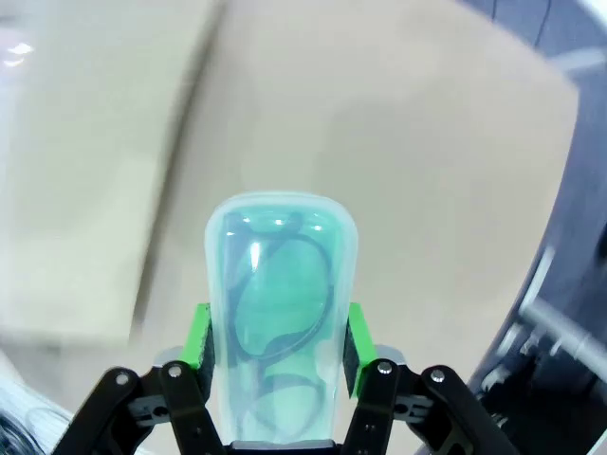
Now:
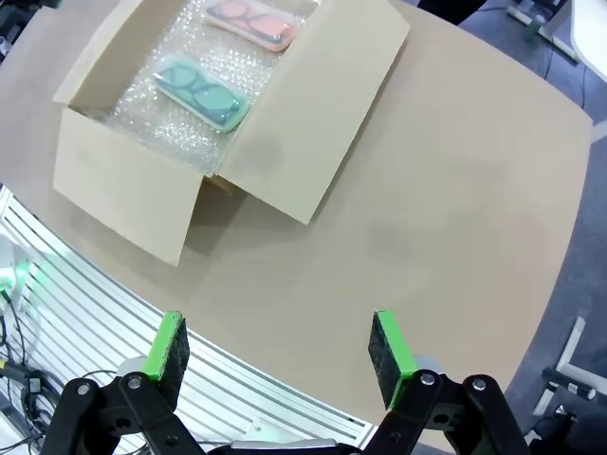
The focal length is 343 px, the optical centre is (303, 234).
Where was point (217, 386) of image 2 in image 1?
hidden
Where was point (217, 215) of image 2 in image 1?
hidden
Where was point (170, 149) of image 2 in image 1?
out of view
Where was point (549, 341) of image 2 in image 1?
hidden
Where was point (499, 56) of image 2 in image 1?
out of view
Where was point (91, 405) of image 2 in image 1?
on the gripper
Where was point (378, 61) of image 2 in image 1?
[165, 81]
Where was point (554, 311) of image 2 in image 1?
hidden
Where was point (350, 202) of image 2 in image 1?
[169, 305]
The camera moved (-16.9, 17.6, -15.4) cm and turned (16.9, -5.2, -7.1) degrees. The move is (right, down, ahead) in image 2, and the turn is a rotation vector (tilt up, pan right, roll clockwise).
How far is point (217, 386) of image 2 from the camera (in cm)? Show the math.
Match in image 1: hidden, so can't triangulate
Estimated depth ≈ 55.5 cm
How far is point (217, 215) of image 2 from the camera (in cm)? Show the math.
Match in image 1: hidden, so can't triangulate
Estimated depth ≈ 43.9 cm
